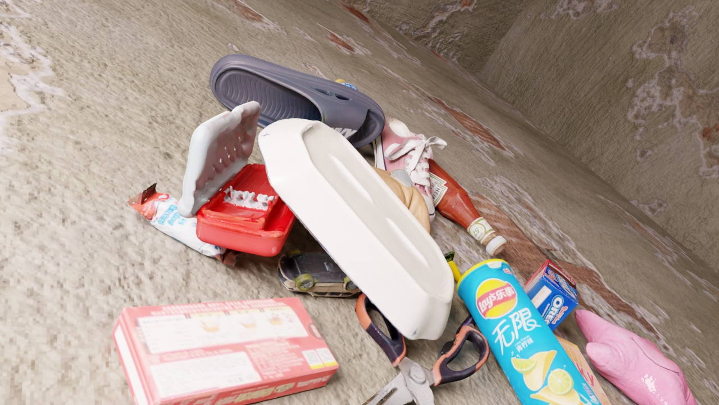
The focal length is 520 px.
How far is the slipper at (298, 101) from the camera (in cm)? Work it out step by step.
Edges: (209, 74), (383, 128)
Physical size across the line of sight ≈ 26.5 cm
Apparent size = √((383 − 209)² + (128 − 74)²) = 182 px
Distance from the camera = focal length × physical size / apparent size = 520 × 26.5 / 182 = 75.7 cm
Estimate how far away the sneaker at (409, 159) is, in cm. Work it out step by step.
Edges: (387, 118), (431, 221)
Physical size across the line of sight ≈ 17.9 cm
Apparent size = √((431 − 387)² + (221 − 118)²) = 112 px
Distance from the camera = focal length × physical size / apparent size = 520 × 17.9 / 112 = 83.1 cm
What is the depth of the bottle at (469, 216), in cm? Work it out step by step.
Edges: (429, 174), (504, 249)
Physical size across the line of sight ≈ 17.6 cm
Apparent size = √((504 − 429)² + (249 − 174)²) = 106 px
Distance from the camera = focal length × physical size / apparent size = 520 × 17.6 / 106 = 86.3 cm
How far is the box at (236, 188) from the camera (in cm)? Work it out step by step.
Edges: (251, 101), (251, 254)
Physical size across the line of sight ≈ 14.6 cm
Apparent size = 254 − 101 = 153 px
Distance from the camera = focal length × physical size / apparent size = 520 × 14.6 / 153 = 49.6 cm
